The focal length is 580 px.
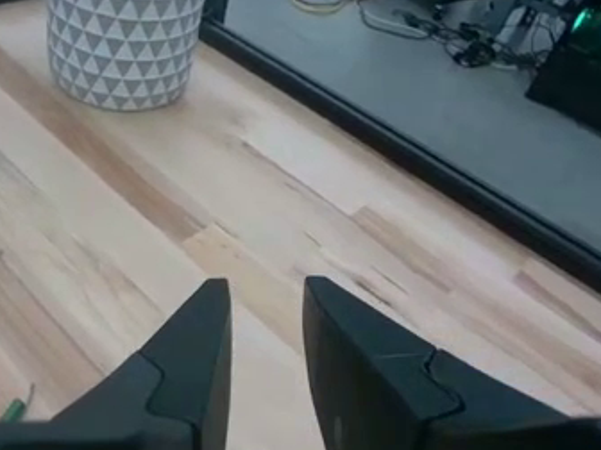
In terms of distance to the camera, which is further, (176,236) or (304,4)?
(304,4)

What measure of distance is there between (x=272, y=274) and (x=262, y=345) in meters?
0.06

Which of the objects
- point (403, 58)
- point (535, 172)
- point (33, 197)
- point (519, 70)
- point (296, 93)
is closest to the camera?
point (33, 197)

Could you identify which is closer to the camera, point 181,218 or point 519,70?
point 181,218

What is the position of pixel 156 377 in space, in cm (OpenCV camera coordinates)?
(-1.7, 1.8, 6.7)

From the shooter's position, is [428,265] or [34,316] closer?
[34,316]

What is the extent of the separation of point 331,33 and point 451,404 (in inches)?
117.57

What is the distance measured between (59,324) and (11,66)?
295 millimetres

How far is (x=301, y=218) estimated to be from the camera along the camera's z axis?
0.45m

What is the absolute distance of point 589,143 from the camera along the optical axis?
2619 millimetres

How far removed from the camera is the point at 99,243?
378 mm

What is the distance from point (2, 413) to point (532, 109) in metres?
2.80

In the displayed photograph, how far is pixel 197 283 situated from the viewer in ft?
1.24

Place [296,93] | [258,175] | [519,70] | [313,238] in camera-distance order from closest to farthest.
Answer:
[313,238] → [258,175] → [296,93] → [519,70]

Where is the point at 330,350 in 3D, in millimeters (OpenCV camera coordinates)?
(4, 20, 96)

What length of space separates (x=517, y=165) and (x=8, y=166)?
2211 millimetres

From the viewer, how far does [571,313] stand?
456 millimetres

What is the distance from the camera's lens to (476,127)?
8.193ft

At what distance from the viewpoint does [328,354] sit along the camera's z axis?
0.319 ft

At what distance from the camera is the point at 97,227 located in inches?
15.23

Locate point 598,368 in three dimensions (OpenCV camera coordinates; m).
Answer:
(0.195, 0.095, 0.423)

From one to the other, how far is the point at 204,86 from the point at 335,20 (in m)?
2.63

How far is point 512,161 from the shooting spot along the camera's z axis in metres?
2.35
